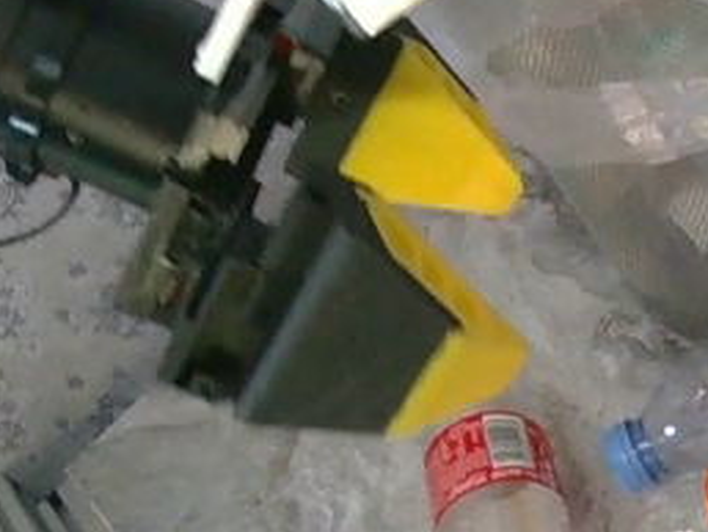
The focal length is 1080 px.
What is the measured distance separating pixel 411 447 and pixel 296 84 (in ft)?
1.193

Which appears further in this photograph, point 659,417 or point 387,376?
point 659,417

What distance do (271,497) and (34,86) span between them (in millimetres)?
424

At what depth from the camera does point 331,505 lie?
614 mm

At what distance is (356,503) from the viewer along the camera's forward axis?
0.604 metres

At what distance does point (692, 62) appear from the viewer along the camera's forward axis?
0.378 m

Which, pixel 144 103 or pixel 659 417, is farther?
pixel 659 417

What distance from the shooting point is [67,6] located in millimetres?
263

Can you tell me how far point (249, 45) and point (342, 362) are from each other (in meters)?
0.080

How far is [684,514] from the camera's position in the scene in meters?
0.417

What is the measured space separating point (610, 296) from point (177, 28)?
0.388 meters

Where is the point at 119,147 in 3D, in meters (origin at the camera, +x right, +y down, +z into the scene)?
(-0.054, -0.028, 0.270)

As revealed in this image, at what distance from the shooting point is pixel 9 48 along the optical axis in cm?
26.1

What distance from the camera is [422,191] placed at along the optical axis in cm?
35.2

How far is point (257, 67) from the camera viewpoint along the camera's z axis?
266 millimetres

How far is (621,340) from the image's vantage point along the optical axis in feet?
1.888

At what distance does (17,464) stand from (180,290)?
62.6 cm

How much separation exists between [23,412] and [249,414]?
619mm

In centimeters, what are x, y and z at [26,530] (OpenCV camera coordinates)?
(-21.4, 17.7, 76.9)

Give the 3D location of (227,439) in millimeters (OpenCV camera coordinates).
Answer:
(-78, 111, 713)
